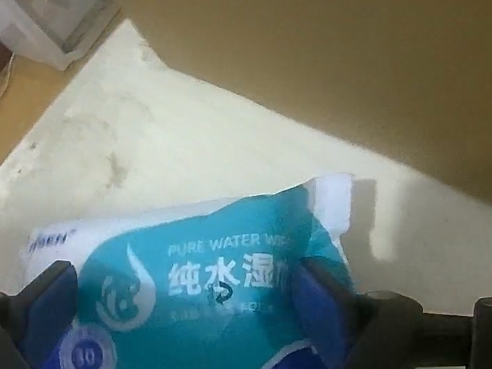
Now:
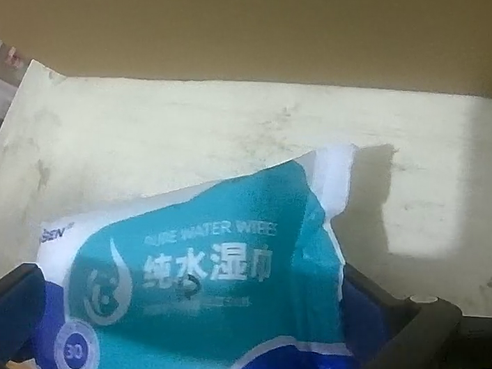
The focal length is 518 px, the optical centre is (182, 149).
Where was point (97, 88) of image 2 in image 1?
[209, 96]
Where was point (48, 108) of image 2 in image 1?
[136, 94]
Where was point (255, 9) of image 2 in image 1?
out of view
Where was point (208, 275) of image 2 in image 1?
moved
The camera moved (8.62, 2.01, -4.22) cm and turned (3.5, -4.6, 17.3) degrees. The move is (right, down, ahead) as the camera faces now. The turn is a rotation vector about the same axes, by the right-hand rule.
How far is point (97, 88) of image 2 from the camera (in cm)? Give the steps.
Same point in image 1: (209, 96)
Lens distortion: small
With the camera's turn undone = (209, 96) rotated by (-3.5, 4.6, -17.3) degrees = (238, 115)
Disparity in x = 238 − 97 = 141 px
Pixels from centre = 238 − 182 = 56 px
Depth = (focal length × move right − pixels from centre × move ahead) / disparity = (518 × 8.62 − 56 × (-4.22)) / 141 = (4465.16 − (-236.32)) / 141 = 4701.48 / 141 = 33.3 cm
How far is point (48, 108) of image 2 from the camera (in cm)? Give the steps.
Same point in image 1: (136, 94)
Lens distortion: small
With the camera's turn undone = (136, 94) rotated by (-3.5, 4.6, -17.3) degrees = (168, 135)
Disparity in x = 168 − 48 = 120 px
Pixels from centre = 168 − 182 = -14 px
Depth = (focal length × move right − pixels from centre × move ahead) / disparity = (518 × 8.62 − (-14) × (-4.22)) / 120 = (4465.16 − 59.08) / 120 = 4406.08 / 120 = 36.7 cm
